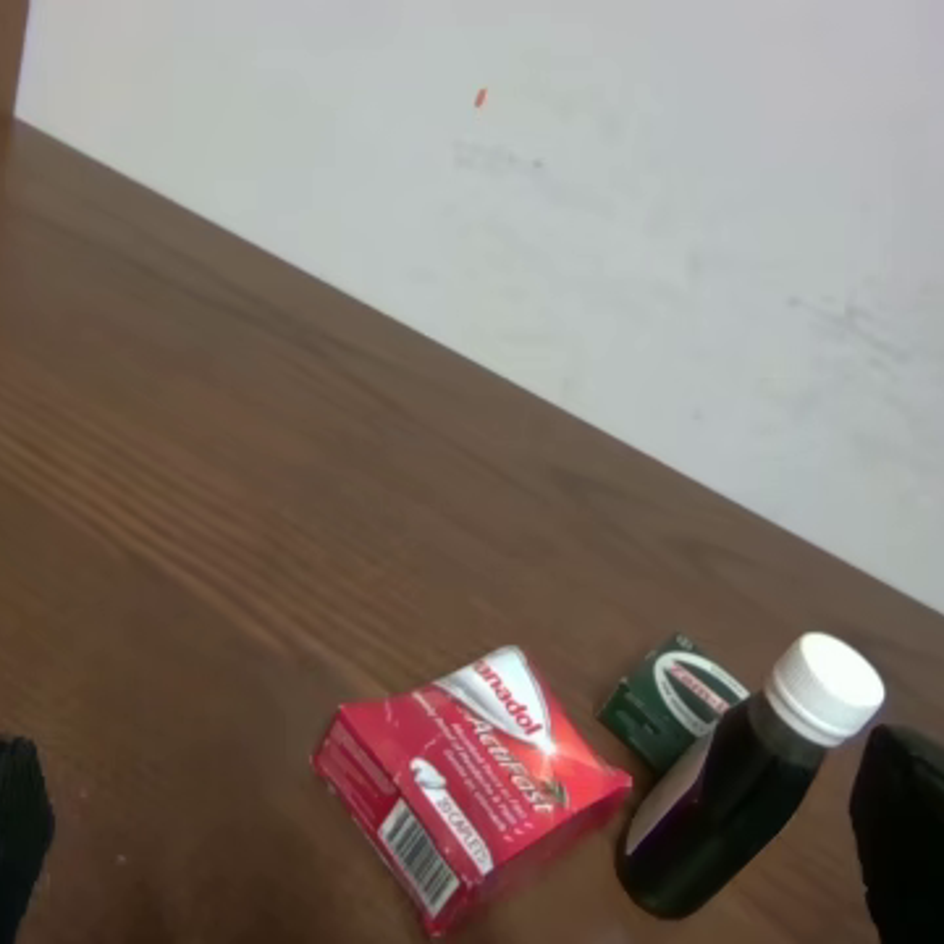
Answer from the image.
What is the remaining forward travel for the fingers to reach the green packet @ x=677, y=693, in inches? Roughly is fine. 8 in.
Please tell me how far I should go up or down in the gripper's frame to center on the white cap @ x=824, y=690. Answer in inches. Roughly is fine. 4 in down.
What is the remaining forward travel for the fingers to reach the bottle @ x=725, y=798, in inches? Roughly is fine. 5 in.
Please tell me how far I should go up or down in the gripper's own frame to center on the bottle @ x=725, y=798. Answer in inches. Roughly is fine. 6 in down.
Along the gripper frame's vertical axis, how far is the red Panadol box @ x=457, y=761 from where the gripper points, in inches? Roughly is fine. 5 in down.
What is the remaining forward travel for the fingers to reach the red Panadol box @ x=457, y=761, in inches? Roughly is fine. 5 in.
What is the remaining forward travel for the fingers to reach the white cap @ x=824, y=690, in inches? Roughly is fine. 5 in.
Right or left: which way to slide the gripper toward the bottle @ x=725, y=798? Right.
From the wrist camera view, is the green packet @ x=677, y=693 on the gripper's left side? Nope.
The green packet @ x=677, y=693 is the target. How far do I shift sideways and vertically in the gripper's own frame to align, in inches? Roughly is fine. 4 in right, 7 in down.
